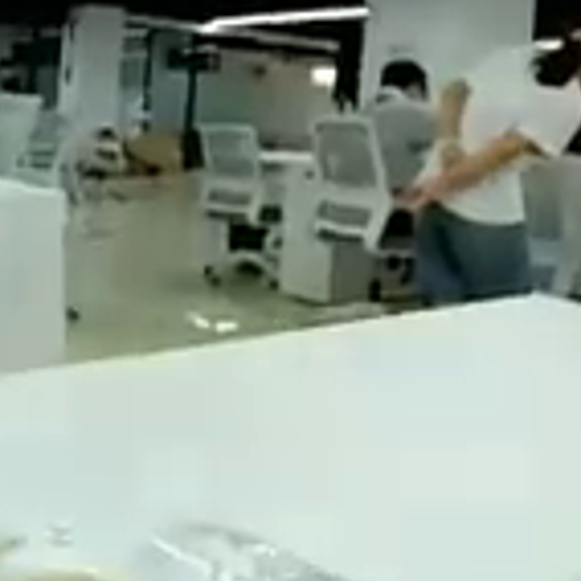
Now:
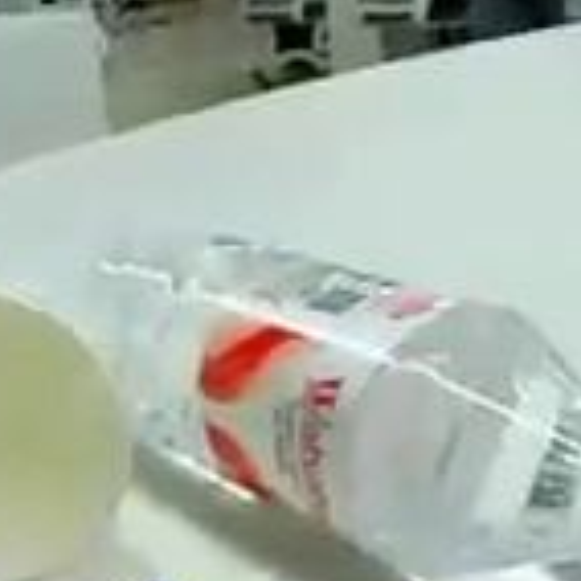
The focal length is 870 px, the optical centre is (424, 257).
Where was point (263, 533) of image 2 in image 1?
out of view
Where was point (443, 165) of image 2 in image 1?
[392, 445]
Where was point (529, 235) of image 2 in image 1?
[461, 525]
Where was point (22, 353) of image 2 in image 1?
out of view
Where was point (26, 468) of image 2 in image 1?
out of view
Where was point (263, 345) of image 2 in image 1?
out of view
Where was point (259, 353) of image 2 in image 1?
out of view
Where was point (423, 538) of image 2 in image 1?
out of view
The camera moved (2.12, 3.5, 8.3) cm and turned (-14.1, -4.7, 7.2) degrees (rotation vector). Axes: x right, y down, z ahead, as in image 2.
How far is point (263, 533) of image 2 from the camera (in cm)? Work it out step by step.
Match in image 1: out of view, so can't triangulate
Depth ≈ 21.3 cm
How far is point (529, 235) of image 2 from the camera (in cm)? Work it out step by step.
Match in image 1: (461, 525)
Lens distortion: too large to triangulate
Depth ≈ 39.0 cm
